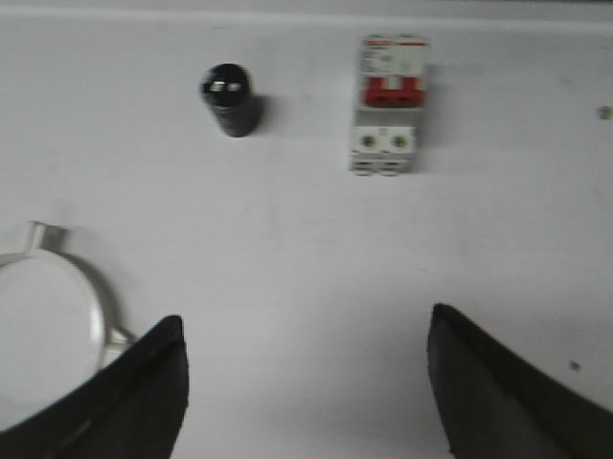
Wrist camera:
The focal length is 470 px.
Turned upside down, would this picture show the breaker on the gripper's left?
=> yes
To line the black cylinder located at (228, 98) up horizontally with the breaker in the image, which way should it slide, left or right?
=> right
